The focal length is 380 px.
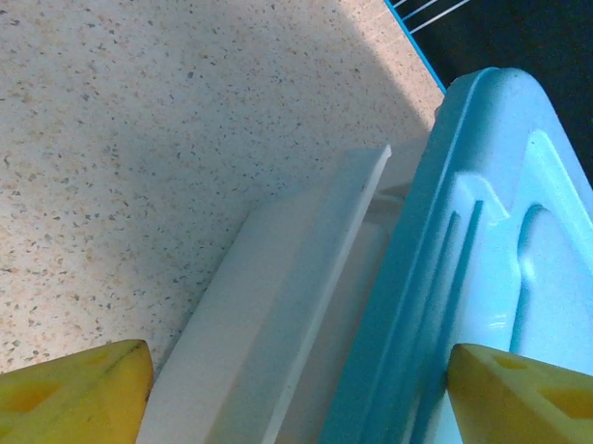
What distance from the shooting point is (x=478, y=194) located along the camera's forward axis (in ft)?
0.373

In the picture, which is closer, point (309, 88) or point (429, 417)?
point (429, 417)

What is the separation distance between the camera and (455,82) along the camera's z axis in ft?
0.448

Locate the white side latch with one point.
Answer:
(293, 285)

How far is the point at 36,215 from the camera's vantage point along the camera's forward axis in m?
0.190

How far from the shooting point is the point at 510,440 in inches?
2.64

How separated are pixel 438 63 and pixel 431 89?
0.171 ft

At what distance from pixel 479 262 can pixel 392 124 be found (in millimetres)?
306

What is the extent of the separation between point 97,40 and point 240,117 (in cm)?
9.9

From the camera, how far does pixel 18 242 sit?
7.24 inches

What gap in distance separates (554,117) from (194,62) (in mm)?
212

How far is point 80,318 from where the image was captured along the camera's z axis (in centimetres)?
19.8

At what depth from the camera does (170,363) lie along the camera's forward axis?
21.6 centimetres

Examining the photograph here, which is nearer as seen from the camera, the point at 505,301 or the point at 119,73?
the point at 505,301

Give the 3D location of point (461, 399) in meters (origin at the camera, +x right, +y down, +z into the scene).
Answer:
(0.038, 0.041, 0.086)

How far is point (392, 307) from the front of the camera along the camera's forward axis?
0.092 meters

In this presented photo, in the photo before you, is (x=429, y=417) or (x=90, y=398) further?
(x=429, y=417)

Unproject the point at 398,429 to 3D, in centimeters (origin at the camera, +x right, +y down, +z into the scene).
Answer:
(2.2, 4.5, 8.1)
